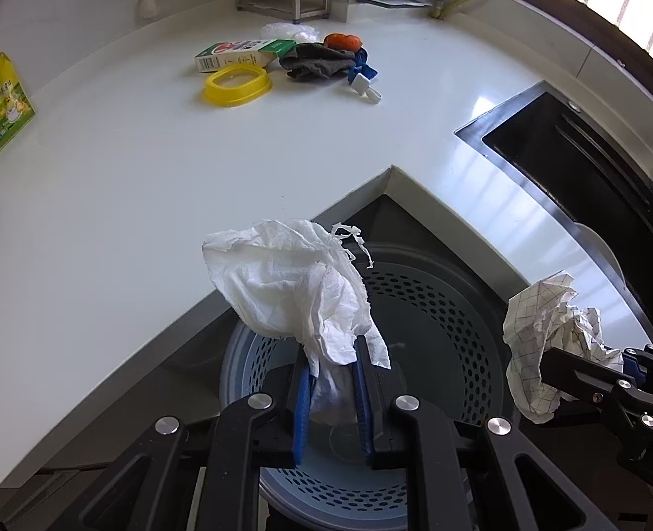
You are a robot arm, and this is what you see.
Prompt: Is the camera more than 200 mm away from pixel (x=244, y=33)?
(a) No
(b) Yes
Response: (b)

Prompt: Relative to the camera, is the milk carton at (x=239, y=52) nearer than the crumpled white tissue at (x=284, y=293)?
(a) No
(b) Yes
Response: (a)

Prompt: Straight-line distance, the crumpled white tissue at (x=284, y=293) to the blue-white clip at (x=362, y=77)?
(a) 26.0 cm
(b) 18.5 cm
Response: (a)

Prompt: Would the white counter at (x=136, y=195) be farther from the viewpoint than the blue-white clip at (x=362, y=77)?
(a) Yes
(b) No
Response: (b)

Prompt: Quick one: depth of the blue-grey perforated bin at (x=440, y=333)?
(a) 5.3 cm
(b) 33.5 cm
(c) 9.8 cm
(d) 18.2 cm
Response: (b)

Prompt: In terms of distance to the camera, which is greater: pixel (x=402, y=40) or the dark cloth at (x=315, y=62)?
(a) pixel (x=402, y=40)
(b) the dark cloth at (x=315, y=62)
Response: (a)

